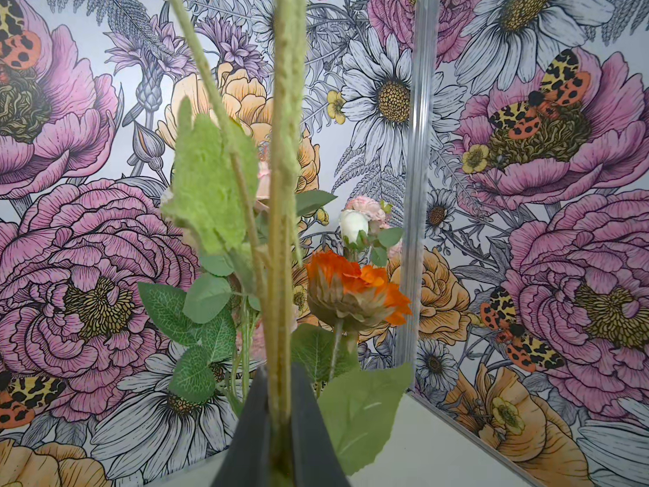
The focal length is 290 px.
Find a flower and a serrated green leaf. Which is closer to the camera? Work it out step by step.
Flower: at (57, 315), depth ≈ 44.6 cm
Serrated green leaf: at (359, 400), depth ≈ 20.4 cm
Compare the depths: 20.4 < 44.6
Closer to the camera: serrated green leaf
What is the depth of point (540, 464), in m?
0.576
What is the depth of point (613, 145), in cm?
47.8
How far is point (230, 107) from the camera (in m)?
0.549
